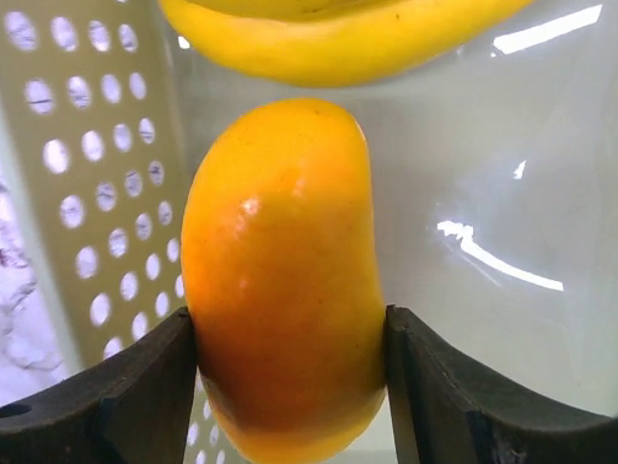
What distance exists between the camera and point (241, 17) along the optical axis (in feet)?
0.448

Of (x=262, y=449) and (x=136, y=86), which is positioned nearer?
(x=262, y=449)

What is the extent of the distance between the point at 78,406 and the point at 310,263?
0.187 feet

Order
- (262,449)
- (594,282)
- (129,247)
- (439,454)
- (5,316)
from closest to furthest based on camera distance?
(439,454), (262,449), (129,247), (594,282), (5,316)

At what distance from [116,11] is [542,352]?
0.665 ft

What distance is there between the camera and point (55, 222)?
0.125 metres

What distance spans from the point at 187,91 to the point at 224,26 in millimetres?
47

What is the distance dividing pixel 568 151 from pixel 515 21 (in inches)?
1.91

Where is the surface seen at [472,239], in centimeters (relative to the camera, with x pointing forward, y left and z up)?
(18.5, -6.3, -0.3)

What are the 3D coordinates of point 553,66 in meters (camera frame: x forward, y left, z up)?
(0.162, -0.082, 0.056)

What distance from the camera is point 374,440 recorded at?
0.225 m

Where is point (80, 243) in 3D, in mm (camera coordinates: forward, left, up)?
(133, 63, -3)

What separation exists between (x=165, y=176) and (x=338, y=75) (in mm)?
74

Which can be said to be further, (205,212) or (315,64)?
(315,64)

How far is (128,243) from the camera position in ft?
0.507

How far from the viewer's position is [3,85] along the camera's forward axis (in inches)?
4.39

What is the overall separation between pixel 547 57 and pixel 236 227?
0.403 ft

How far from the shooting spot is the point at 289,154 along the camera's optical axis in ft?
0.365

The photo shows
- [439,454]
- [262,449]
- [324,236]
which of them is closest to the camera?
[439,454]

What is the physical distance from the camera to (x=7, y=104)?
113 millimetres

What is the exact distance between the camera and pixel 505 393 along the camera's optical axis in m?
0.078

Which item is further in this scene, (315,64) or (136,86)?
(136,86)

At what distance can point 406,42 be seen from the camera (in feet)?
0.447
